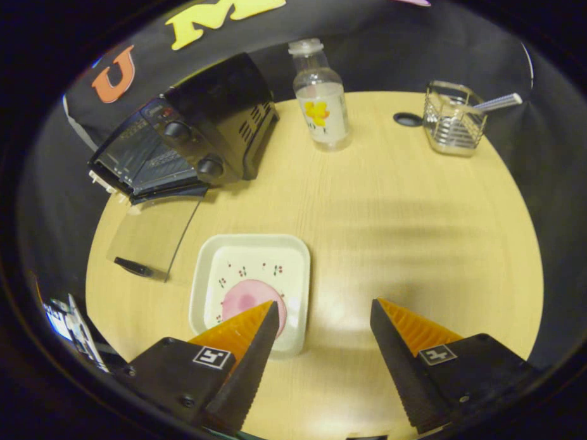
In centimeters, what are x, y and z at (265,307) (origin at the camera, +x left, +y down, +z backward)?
(2.1, 6.9, -13.1)

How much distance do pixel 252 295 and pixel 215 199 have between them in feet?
0.619

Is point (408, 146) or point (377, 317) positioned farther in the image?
point (408, 146)

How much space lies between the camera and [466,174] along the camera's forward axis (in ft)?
0.649

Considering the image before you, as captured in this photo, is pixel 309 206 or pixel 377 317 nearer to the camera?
pixel 377 317

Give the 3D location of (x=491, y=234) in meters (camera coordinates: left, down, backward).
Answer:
(-0.227, 0.017, -0.150)

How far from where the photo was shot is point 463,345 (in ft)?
0.161

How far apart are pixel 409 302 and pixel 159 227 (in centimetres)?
41.9

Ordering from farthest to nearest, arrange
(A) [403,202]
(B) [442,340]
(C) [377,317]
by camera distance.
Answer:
(A) [403,202] > (C) [377,317] > (B) [442,340]

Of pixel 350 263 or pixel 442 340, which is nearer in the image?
pixel 442 340

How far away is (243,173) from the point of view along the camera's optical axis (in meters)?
0.291

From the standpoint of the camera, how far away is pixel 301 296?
189 mm

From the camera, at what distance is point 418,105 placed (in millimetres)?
303

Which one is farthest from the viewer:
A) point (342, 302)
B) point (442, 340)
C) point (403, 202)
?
point (403, 202)

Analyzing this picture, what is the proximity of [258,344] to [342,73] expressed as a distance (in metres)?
0.603

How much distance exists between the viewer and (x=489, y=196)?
0.171 metres

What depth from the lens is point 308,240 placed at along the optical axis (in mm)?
225

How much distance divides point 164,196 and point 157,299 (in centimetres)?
21.0

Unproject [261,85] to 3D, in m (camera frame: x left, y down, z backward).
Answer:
(0.075, -0.300, -0.314)

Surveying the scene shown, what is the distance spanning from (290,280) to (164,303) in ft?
0.713

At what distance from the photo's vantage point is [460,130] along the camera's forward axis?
0.181 meters

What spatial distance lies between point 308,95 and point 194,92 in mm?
140

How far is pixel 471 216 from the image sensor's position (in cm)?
17.1
